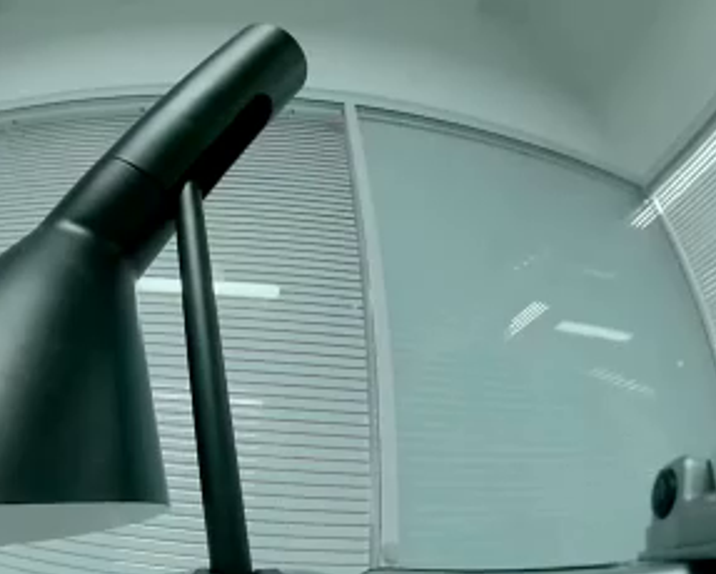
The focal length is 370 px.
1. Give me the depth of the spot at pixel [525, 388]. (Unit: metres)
Along the camera's viewing axis, the spot at pixel [525, 388] is 0.828 metres out.
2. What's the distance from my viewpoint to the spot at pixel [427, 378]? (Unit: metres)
The estimated depth of the spot at pixel [427, 378] from the camera is 0.763 metres.
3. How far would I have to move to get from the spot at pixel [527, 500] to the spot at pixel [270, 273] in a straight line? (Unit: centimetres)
The spot at pixel [527, 500] and the spot at pixel [270, 273] are 69.9 centimetres apart.
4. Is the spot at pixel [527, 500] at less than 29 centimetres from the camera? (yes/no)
No
